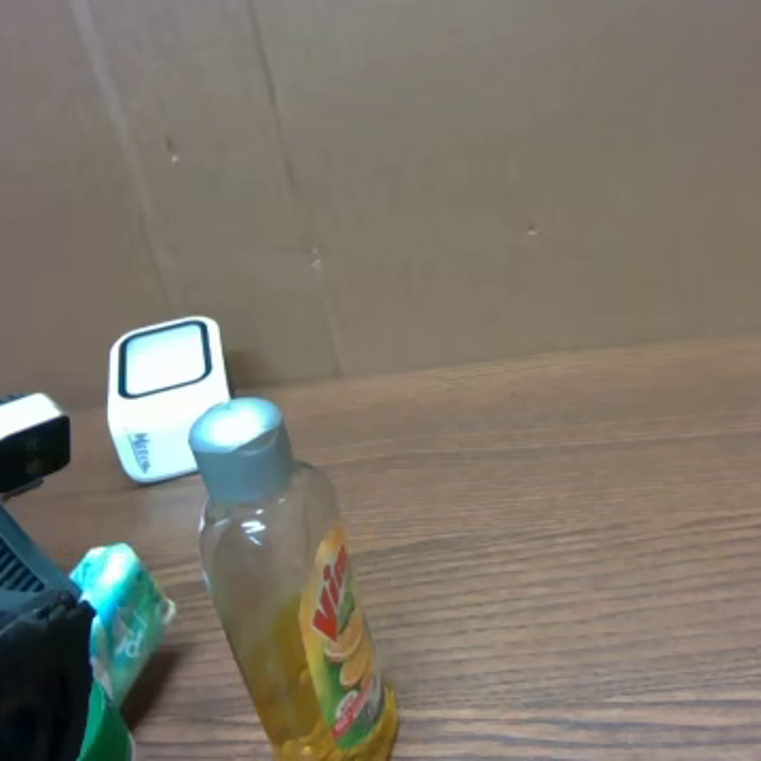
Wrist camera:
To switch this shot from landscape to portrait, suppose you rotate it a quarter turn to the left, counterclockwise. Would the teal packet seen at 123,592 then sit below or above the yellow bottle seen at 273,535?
below
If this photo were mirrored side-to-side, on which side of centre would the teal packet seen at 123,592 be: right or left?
right
